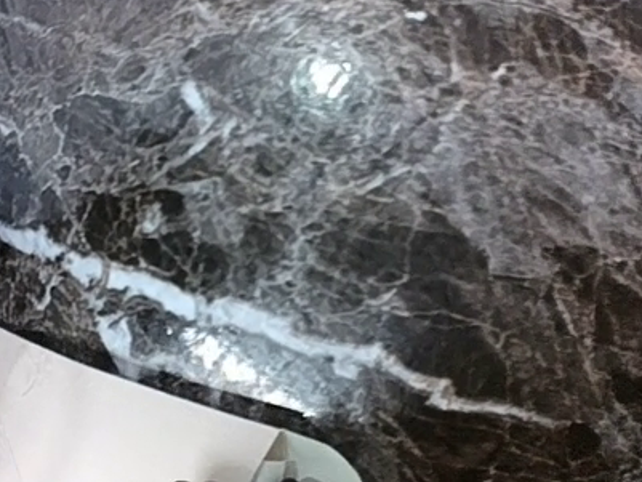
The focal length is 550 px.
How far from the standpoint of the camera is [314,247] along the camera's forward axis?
9.5 centimetres

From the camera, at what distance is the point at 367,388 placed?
9.2cm

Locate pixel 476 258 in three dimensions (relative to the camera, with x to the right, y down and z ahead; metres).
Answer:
(0.025, 0.003, 0.085)

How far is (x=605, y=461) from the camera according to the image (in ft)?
0.254

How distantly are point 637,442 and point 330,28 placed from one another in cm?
8.8

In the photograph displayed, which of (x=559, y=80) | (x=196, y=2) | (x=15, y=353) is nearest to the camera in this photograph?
(x=559, y=80)

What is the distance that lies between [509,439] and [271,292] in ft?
0.161

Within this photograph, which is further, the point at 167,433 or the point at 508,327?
the point at 167,433

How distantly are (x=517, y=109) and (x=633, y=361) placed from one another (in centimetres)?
4.3

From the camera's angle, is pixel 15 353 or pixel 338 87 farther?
pixel 15 353

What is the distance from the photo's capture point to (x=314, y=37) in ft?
0.309

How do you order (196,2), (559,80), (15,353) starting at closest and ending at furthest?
(559,80) < (196,2) < (15,353)

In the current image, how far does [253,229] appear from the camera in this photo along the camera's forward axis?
0.099 m

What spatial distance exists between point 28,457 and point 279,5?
128 mm

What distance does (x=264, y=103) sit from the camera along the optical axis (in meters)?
0.098

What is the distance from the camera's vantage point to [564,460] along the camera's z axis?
0.263ft

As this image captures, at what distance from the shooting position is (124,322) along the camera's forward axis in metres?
0.111

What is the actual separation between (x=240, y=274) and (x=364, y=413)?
0.111 ft

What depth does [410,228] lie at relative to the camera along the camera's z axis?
0.293ft

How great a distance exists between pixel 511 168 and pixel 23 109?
0.378 ft

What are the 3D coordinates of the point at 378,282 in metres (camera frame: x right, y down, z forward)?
(0.010, 0.007, 0.091)

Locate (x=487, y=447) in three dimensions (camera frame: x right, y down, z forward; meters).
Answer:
(0.028, 0.034, 0.085)
